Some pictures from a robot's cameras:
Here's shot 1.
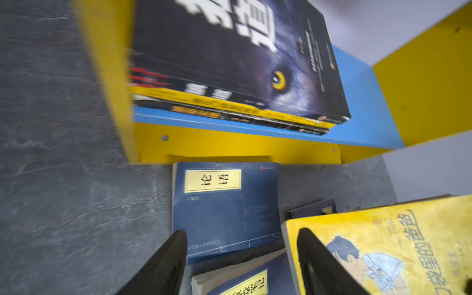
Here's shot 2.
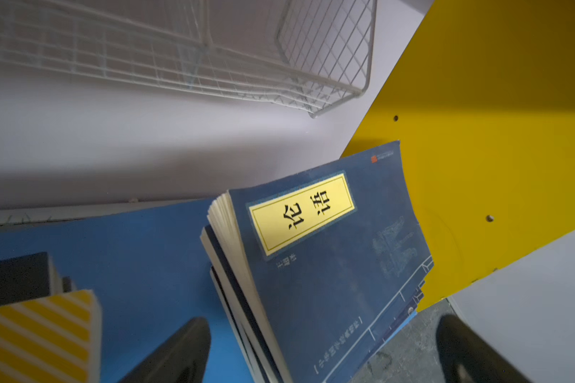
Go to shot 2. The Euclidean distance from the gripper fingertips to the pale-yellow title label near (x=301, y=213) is 8 centimeters.
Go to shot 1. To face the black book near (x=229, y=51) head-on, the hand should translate 1 centimeter left and 9 centimeters up.
